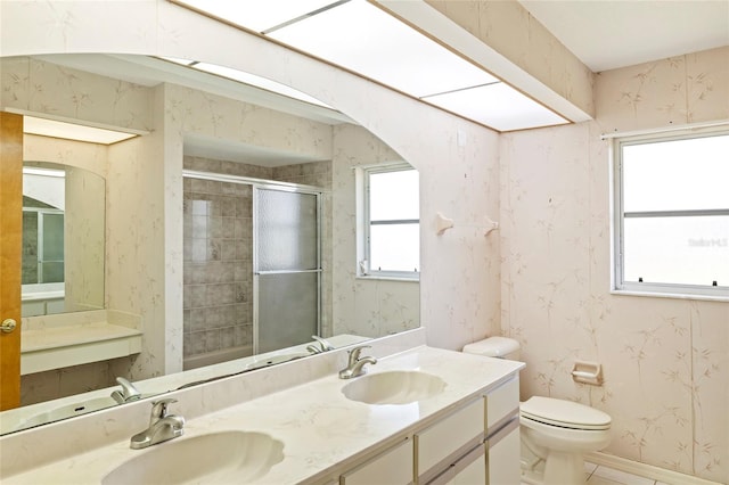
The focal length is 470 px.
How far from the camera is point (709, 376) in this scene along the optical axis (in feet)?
8.81

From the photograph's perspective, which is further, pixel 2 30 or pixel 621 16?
pixel 621 16

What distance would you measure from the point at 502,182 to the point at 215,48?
2.41 meters

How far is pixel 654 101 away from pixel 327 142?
2129 mm

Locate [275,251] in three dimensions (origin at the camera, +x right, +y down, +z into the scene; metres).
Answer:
(-0.36, 0.03, 1.89)

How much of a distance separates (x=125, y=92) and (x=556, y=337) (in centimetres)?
294

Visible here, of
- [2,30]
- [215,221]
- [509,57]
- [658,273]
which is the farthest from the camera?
[658,273]

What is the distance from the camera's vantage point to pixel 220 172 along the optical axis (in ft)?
5.50

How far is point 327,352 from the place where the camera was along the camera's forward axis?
2037mm

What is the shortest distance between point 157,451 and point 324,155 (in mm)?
1317

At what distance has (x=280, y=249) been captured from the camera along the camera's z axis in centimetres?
192

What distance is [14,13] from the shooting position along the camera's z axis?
1.16 meters

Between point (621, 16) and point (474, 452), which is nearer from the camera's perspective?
point (474, 452)

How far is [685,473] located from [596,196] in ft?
5.67

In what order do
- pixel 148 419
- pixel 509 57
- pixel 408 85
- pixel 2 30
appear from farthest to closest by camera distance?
pixel 408 85 > pixel 509 57 > pixel 148 419 > pixel 2 30

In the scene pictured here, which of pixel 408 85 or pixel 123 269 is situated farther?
pixel 408 85

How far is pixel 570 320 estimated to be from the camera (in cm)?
317

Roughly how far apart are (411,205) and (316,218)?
684 millimetres

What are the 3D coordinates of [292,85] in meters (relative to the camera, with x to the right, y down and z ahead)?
(-0.30, -0.64, 1.91)

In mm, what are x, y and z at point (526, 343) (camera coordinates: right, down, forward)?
(1163, 722, 3348)

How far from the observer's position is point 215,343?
1.65m

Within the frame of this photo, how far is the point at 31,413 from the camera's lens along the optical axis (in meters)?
1.20

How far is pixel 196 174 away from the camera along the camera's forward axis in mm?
1593
